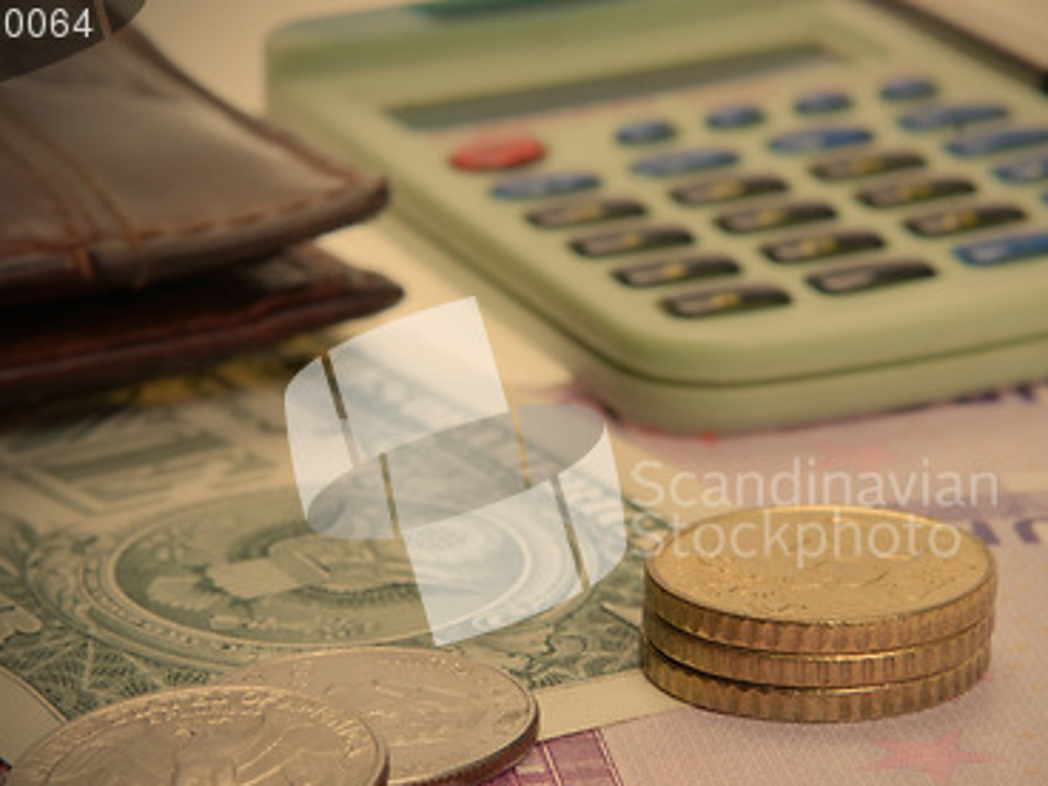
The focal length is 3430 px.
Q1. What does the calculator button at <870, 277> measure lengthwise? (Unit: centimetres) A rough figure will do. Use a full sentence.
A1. In real life, the calculator button at <870, 277> is about 1 cm long.

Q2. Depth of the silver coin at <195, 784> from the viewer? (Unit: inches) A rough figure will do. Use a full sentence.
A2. Looking through the camera, the silver coin at <195, 784> is about 9 in away.

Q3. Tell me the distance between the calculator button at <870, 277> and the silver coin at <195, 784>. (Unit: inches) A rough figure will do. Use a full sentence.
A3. The silver coin at <195, 784> lies at a distance from the calculator button at <870, 277> of about 3 in.

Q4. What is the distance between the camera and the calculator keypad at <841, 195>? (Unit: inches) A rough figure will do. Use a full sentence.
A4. From where the picture was taken, the calculator keypad at <841, 195> is about 12 in away.

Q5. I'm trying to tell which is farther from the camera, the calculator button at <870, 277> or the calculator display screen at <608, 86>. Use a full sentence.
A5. Looking at the calculator button at <870, 277> and the calculator display screen at <608, 86>, the one further back is the calculator display screen.

